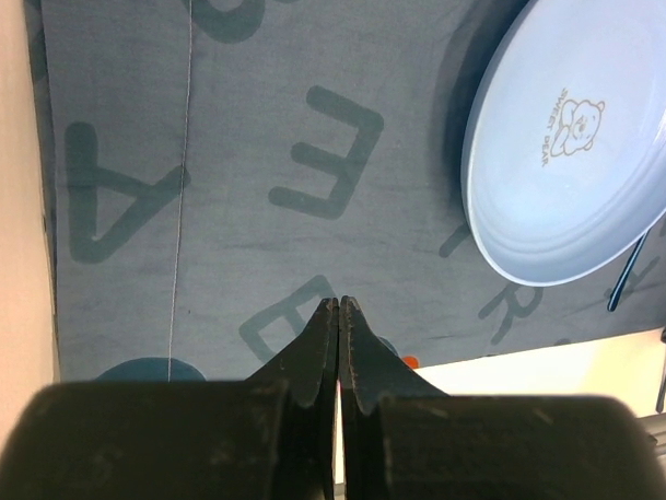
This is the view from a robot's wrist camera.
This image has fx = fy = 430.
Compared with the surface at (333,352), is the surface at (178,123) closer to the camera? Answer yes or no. No.
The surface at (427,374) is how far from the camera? The camera sees the surface at (427,374) at a depth of 32 centimeters.
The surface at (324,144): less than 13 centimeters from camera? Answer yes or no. No.
